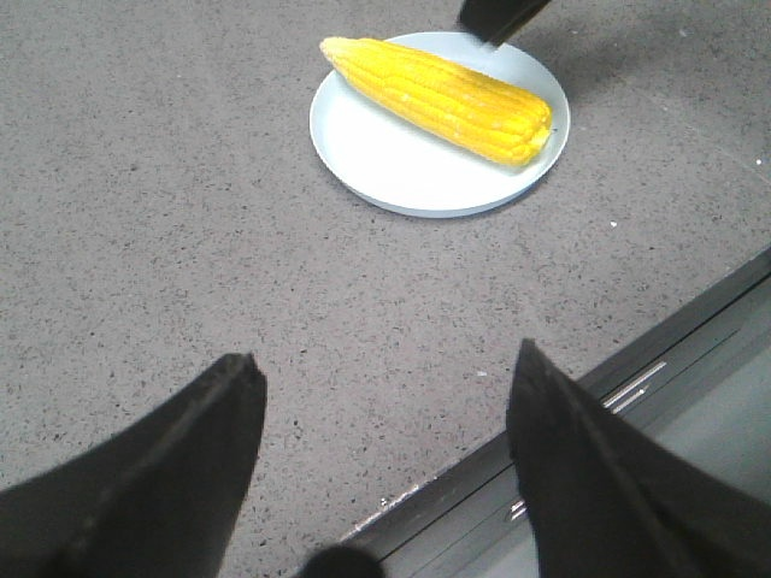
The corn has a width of 47 mm.
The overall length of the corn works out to 175 mm.
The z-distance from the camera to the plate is 408 mm.
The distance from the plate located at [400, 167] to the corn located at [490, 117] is 70 mm.
